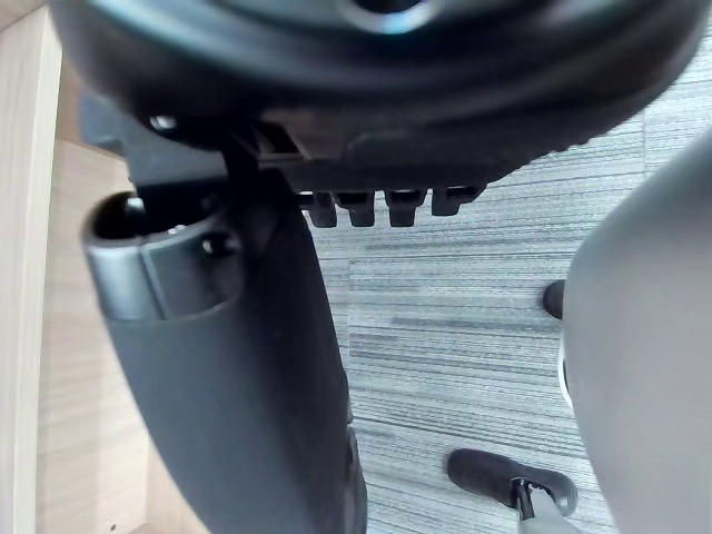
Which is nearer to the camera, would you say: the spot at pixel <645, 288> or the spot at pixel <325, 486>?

spot at pixel <325, 486>

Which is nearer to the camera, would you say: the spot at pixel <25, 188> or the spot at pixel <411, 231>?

spot at pixel <25, 188>

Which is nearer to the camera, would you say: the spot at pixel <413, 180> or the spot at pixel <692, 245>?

spot at pixel <413, 180>

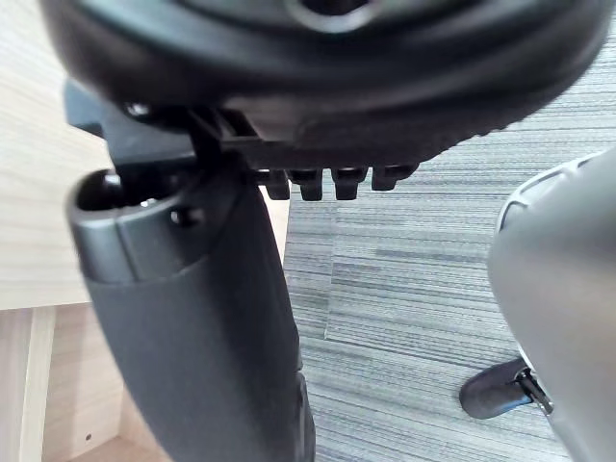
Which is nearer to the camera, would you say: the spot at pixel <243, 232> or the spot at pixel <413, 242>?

spot at pixel <243, 232>

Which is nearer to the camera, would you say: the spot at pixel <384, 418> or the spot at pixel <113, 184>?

spot at pixel <113, 184>

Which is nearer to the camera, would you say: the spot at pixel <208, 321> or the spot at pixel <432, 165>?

spot at pixel <208, 321>

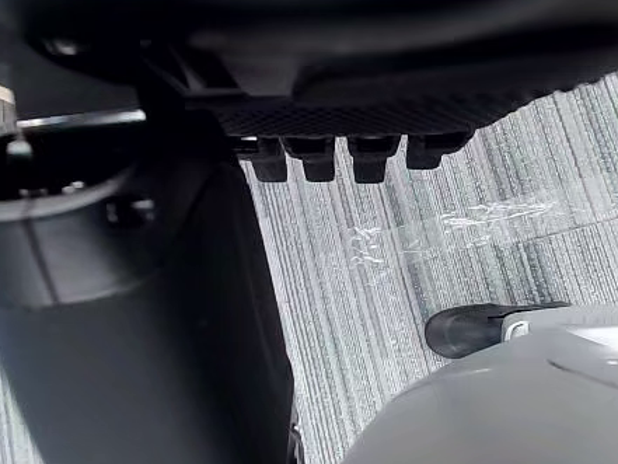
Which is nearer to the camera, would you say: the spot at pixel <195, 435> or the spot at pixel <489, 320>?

spot at pixel <195, 435>

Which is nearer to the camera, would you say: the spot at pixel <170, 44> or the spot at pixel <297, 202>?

spot at pixel <170, 44>

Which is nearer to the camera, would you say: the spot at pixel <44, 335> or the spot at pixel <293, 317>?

spot at pixel <44, 335>

